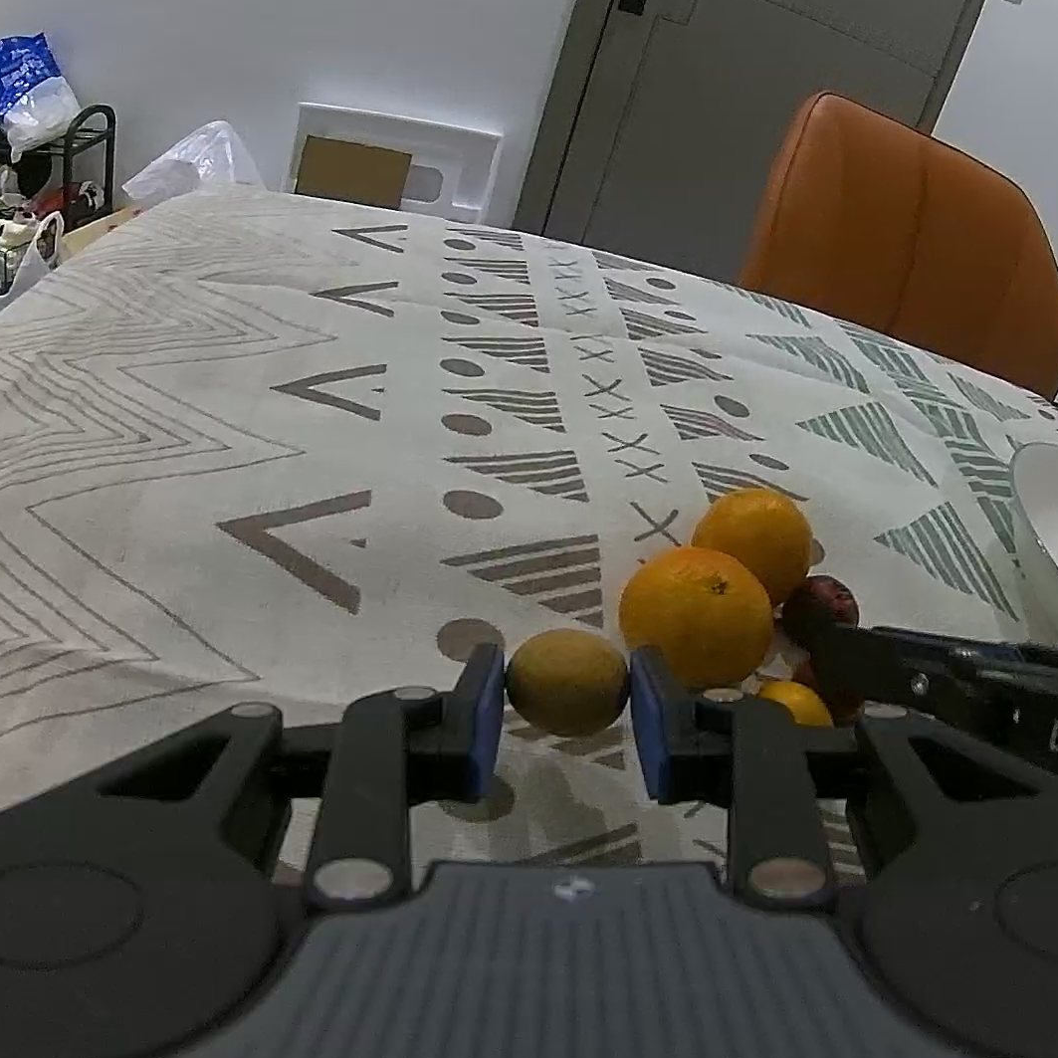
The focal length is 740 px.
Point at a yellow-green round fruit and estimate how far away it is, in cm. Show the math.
Pixel: (564, 677)
Endpoints: (566, 629), (566, 736)
Span in the image = 736 − 629 = 107 px
Physical span ≈ 2.1 cm
Distance from the camera = focal length × physical span ÷ span in the image = 740 × 2.1 ÷ 107 = 14.5 cm
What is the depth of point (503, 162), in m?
1.522
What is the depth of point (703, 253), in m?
1.675
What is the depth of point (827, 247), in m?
0.668
